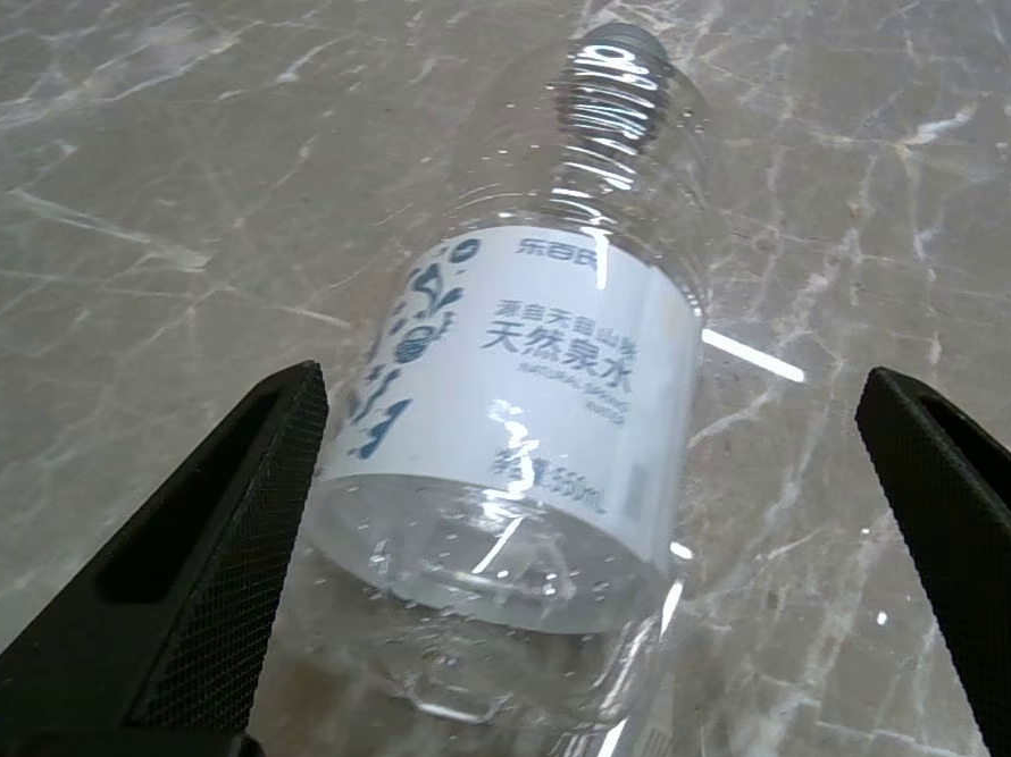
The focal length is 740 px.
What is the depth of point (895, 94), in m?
0.278
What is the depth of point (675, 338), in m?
0.131
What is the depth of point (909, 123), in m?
0.269
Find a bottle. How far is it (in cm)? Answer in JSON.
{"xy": [574, 302], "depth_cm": 12.2}
